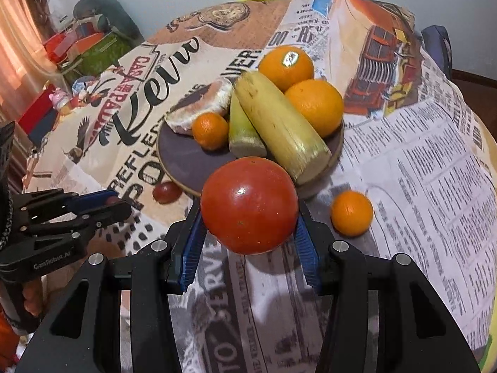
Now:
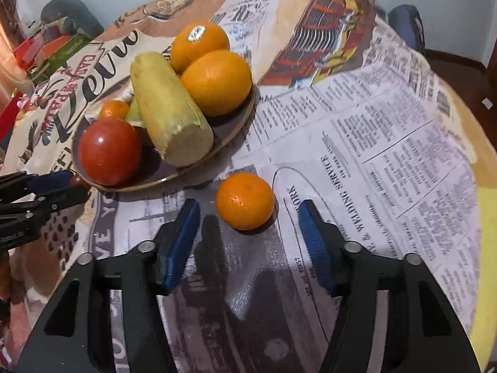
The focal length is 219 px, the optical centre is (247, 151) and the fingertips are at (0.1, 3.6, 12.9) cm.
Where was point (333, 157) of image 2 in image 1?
[406, 179]
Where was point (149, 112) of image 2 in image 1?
[278, 134]
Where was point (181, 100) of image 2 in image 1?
[306, 126]
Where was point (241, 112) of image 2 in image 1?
[335, 137]
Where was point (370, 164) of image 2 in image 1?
[429, 185]
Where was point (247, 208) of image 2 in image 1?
[359, 218]
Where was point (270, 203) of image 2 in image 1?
[372, 214]
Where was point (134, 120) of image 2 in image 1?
[244, 135]
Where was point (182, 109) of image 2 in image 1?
[311, 135]
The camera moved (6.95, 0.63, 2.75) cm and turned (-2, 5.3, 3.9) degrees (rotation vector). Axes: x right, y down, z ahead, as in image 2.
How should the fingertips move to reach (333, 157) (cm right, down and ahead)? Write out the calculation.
In image 1: (406, 179)
Lens distortion: too large to triangulate
Depth by eye ≈ 14.4 cm
Right of the camera ≈ 6.0 cm
Down from the camera ≈ 0.4 cm
Offset = (right, down, depth) - fingertips = (6.0, 0.4, 14.4) - (0.1, 3.6, 12.9) = (5.9, -3.2, 1.5) cm
If I closed now, would that point be between the fingertips? no
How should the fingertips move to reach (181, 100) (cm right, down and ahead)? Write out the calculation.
In image 1: (306, 126)
Lens distortion: small
With the camera's turn undone = (306, 126) rotated by (2, -5.3, -3.9) degrees = (283, 116)
Disparity in x = 283 - 181 = 102 px
Pixels from centre = 283 - 247 = 36 px
Depth = (focal length * move right - pixels from centre * move ahead) / disparity = (219 * 6.95 - 36 * 2.75) / 102 = (1522.05 - 99) / 102 = 1423.05 / 102 = 14.0 cm
Right of the camera ≈ -4.5 cm
Down from the camera ≈ -3.4 cm
Offset = (right, down, depth) - fingertips = (-4.5, -3.4, 14.0) - (0.1, 3.6, 12.9) = (-4.6, -7.0, 1.1) cm
If I closed now, would that point be between the fingertips? no
